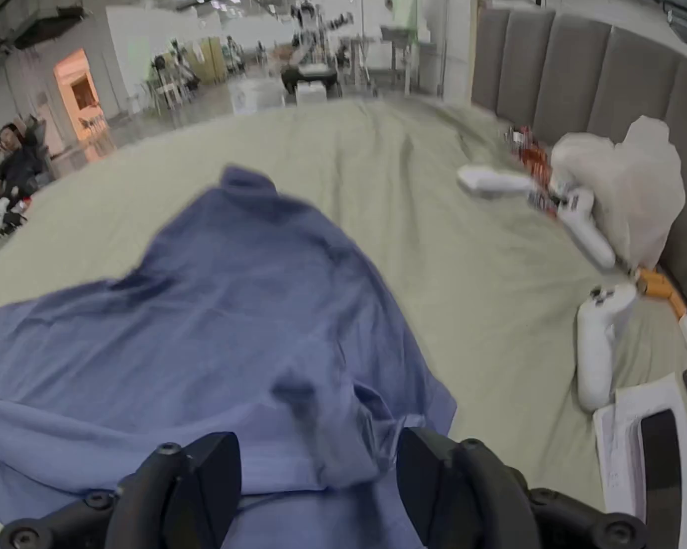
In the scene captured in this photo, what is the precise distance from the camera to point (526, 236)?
0.291m

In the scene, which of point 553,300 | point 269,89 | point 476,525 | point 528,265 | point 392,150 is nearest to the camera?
point 476,525

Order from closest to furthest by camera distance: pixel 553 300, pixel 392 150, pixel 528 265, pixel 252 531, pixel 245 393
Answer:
pixel 252 531, pixel 245 393, pixel 553 300, pixel 528 265, pixel 392 150

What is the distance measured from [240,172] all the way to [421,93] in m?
3.686

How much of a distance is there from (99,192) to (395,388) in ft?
2.277

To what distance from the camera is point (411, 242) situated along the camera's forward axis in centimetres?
27.6

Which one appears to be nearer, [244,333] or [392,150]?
[244,333]

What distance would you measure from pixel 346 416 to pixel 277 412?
0.044 meters

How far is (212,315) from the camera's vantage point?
21.8 centimetres

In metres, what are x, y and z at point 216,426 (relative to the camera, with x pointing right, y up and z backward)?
(-0.082, -0.097, -0.152)

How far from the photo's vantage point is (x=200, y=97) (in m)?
4.164

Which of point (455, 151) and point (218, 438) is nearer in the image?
point (218, 438)

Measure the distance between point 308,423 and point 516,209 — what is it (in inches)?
13.92

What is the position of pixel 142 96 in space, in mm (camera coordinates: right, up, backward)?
(-4052, 3925, -4198)

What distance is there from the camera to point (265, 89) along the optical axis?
3711 millimetres

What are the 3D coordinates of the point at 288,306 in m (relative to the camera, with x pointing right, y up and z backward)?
(-0.044, -0.025, -0.223)

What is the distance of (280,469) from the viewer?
135 mm

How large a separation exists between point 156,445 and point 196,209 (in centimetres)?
23.0

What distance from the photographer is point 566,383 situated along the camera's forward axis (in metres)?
0.169

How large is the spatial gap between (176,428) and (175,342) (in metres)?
0.074

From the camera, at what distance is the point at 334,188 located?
1.152 feet

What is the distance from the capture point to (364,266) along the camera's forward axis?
0.781ft

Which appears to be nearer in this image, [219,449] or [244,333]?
[219,449]
